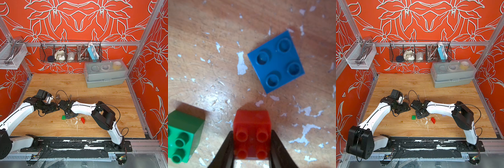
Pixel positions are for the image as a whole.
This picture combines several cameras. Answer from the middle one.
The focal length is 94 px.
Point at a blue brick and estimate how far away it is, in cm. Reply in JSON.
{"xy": [276, 62], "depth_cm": 6.7}
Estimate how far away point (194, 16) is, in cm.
7.9
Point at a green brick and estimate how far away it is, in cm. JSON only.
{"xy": [178, 135], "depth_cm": 8.0}
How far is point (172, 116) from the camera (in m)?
0.087
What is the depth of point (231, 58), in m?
0.086
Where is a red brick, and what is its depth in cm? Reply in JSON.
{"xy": [251, 123], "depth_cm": 7.5}
